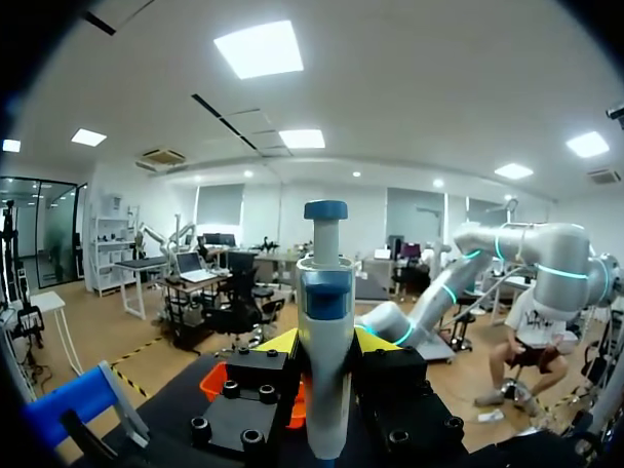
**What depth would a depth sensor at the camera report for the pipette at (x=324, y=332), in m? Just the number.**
0.08

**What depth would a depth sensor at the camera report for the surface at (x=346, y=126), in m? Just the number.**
2.54

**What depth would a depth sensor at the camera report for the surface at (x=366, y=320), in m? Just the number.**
0.55

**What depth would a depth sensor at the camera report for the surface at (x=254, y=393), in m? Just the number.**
0.06

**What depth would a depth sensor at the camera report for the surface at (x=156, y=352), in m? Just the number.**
1.57

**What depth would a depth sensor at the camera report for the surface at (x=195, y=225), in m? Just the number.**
3.18

